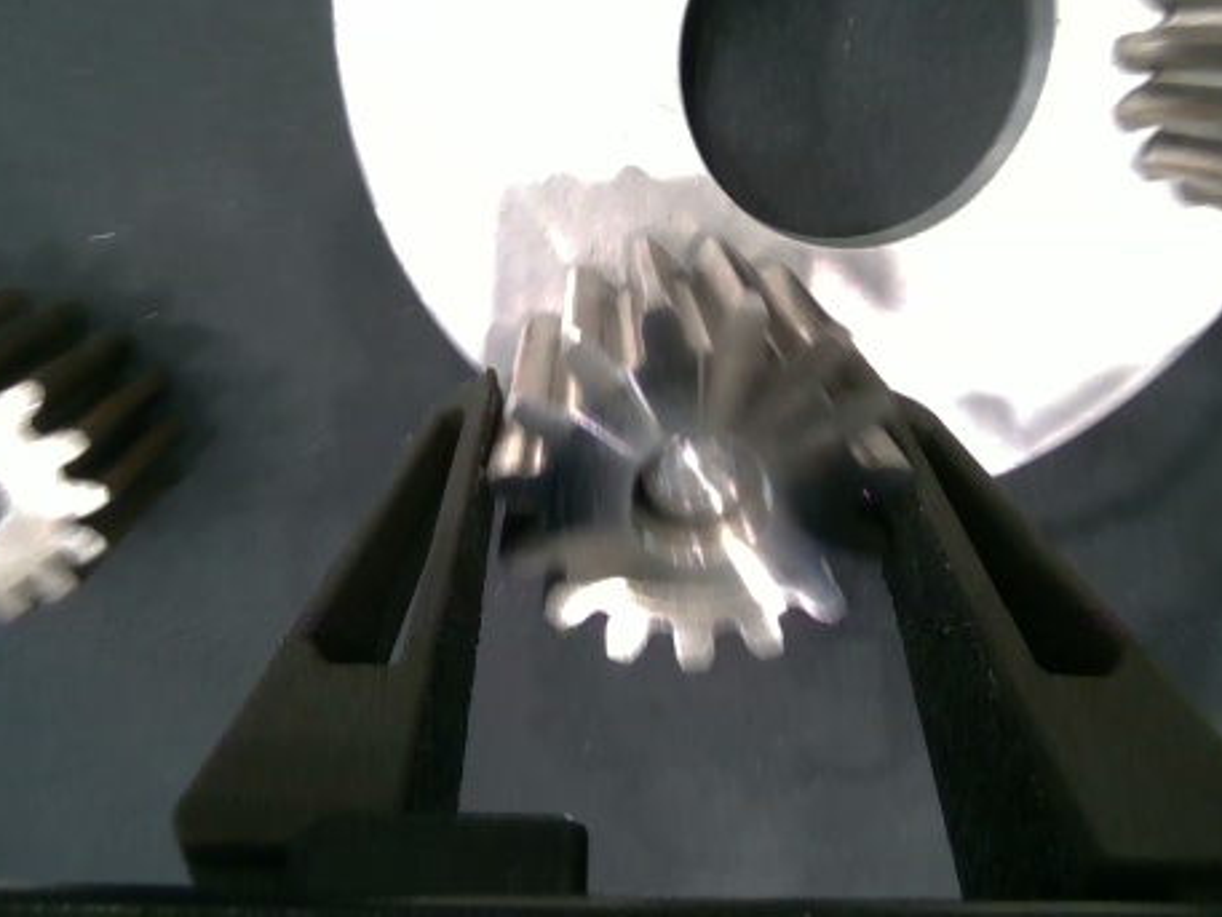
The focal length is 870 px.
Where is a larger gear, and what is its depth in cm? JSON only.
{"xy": [688, 423], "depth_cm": 9.9}
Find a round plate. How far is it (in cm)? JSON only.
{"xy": [1020, 311], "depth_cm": 13.3}
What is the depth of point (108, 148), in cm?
11.9
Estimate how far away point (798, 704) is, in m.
0.167
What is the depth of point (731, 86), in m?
0.120
